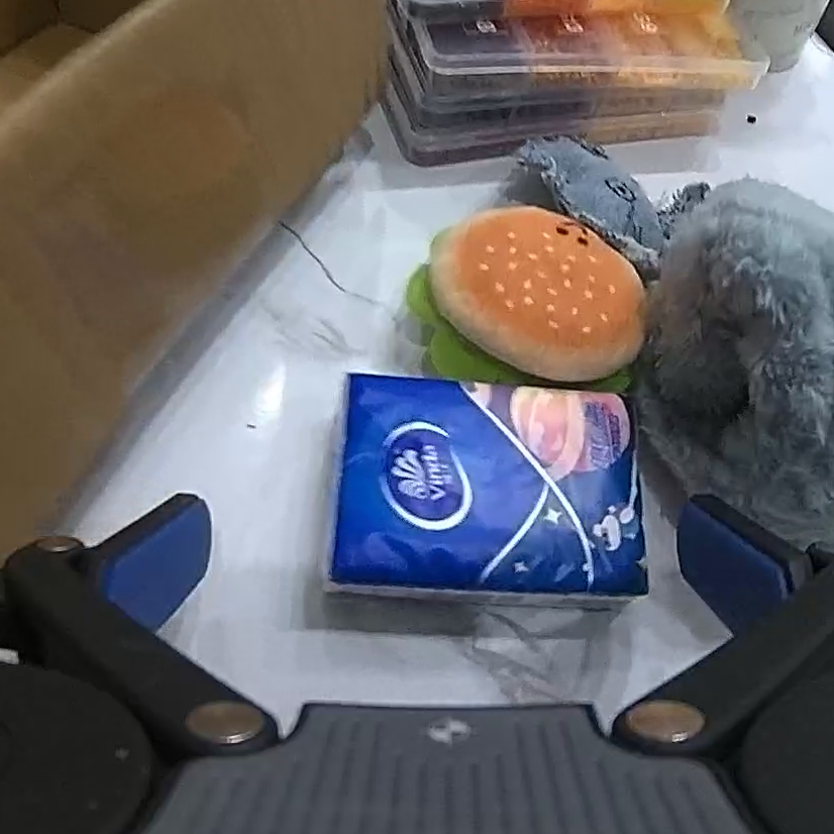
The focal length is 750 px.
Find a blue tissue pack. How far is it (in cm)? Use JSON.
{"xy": [491, 488], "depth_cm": 16.4}
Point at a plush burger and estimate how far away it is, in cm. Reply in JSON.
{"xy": [536, 296], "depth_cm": 18.6}
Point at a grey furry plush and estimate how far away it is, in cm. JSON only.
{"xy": [809, 346], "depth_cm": 13.9}
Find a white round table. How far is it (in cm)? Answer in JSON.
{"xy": [274, 356], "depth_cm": 20.2}
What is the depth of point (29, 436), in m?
0.13
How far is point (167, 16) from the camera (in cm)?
12.5
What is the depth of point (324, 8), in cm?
17.0
